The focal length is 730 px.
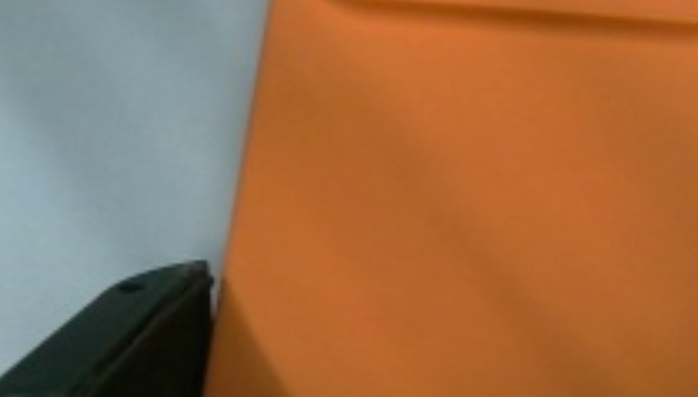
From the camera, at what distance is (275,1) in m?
0.10

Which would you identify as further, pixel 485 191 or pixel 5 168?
pixel 5 168

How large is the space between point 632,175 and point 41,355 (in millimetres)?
67

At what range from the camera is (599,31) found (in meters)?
0.09

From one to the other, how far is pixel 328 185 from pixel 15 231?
0.06 metres

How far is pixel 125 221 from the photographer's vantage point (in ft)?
0.38

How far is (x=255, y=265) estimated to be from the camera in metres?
0.09

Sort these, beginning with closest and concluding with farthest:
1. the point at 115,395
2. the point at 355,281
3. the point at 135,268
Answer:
the point at 115,395, the point at 355,281, the point at 135,268

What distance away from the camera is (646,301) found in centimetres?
8.1

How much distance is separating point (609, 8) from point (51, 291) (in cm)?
8.9

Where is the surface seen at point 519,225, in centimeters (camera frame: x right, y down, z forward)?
(2.1, 0.3, 8.6)

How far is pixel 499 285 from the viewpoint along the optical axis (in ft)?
0.27

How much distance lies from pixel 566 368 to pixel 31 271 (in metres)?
0.08

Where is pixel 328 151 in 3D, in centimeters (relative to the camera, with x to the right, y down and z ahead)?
(-0.2, -0.6, 9.2)

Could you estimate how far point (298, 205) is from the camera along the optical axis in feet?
0.30

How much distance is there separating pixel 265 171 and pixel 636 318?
1.89 inches

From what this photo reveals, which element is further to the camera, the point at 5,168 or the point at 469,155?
the point at 5,168

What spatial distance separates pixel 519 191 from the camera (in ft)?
0.28

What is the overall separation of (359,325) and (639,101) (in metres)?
0.04

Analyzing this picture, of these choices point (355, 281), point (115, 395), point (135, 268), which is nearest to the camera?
point (115, 395)

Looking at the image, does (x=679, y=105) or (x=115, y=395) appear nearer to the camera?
(x=115, y=395)

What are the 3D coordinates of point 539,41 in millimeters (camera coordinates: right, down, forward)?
(25, -20, 93)

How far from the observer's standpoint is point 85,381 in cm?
6.4
